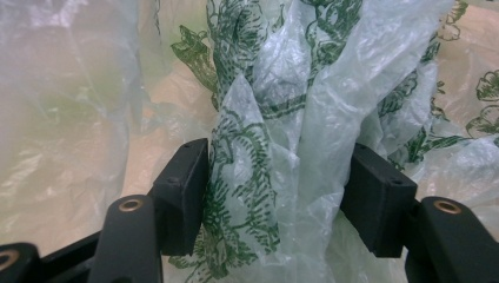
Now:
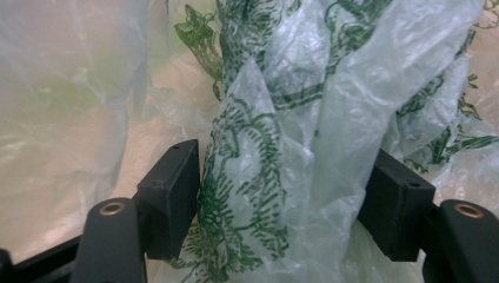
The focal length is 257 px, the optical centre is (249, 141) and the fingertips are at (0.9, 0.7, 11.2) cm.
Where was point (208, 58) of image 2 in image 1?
[205, 72]
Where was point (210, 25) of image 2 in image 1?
[203, 42]
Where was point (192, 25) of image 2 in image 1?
[187, 43]
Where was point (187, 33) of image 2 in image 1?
[183, 51]
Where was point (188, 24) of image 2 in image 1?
[184, 42]
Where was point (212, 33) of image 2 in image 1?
[206, 49]
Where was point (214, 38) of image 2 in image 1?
[209, 53]
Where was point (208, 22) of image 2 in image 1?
[202, 40]
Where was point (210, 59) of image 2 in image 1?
[206, 73]
